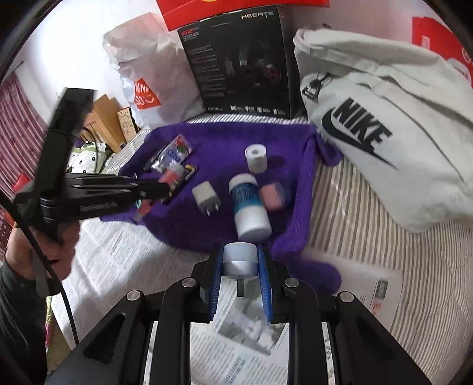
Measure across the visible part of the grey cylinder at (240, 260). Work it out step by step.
Real span ≈ 2.3 cm
Edge pixels: (240, 242), (240, 279)
Span in the image = 279 - 242 = 37 px
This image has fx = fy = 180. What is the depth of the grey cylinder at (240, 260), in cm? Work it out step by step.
Distance = focal length * real span / span in the image = 180 * 2.3 / 37 = 11.2 cm
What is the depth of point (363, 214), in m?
0.193
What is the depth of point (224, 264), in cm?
10.5
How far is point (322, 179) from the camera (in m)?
0.236
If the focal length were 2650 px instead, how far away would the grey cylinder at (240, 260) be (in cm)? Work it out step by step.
Distance = focal length * real span / span in the image = 2650 * 2.3 / 37 = 164.7 cm
